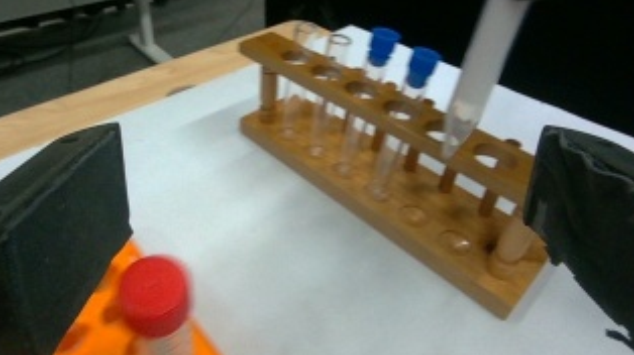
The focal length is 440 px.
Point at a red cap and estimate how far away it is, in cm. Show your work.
Pixel: (154, 283)
Opposite edges: (153, 257), (153, 337)
Size in the image = 337 - 257 = 80 px
Real size ≈ 2.2 cm
Depth = focal length * real size / size in the image = 440 * 2.2 / 80 = 12.1 cm
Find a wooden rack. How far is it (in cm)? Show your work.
Pixel: (443, 222)
Opposite edges: (352, 210), (430, 102)
Size in the image = sqrt((430 - 352)^2 + (210 - 102)^2) = 133 px
Real size ≈ 9.1 cm
Depth = focal length * real size / size in the image = 440 * 9.1 / 133 = 30.1 cm
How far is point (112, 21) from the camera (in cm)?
210.2
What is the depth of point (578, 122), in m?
0.417
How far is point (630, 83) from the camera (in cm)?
72.4
